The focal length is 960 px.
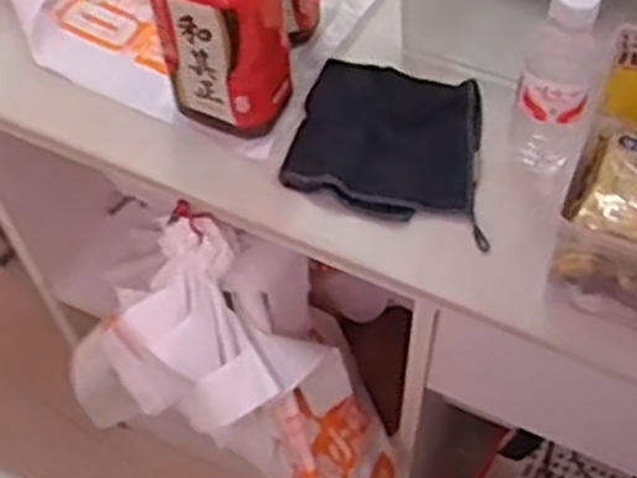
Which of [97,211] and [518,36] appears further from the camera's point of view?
[97,211]

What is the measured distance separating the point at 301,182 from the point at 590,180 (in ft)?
0.72

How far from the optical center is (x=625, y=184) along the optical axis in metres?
0.66

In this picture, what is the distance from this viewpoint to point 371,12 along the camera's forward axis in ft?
2.72

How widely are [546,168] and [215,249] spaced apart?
0.27 metres

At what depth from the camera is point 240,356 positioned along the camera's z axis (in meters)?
0.80

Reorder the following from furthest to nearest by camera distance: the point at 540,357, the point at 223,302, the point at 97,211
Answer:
the point at 97,211
the point at 223,302
the point at 540,357

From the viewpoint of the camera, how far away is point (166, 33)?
2.301ft

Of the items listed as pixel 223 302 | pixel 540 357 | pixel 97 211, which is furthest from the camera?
pixel 97 211

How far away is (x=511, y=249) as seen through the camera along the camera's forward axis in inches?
28.44

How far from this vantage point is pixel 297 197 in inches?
29.56

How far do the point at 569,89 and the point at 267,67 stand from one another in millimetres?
222

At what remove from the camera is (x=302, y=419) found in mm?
841

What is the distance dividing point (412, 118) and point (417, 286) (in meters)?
0.15

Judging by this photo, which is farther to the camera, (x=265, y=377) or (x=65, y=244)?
(x=65, y=244)

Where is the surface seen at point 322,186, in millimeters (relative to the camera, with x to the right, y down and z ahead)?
(3, -40, 742)

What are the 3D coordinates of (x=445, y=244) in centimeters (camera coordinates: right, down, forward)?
(9.7, 0.4, 72.7)

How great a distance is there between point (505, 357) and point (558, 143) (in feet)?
0.57

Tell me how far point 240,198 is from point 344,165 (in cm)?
8.5

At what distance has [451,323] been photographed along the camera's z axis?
0.73 meters

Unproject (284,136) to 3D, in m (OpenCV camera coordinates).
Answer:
(-0.027, -0.083, 0.785)

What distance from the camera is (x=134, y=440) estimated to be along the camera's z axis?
1.34 m

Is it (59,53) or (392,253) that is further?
(59,53)
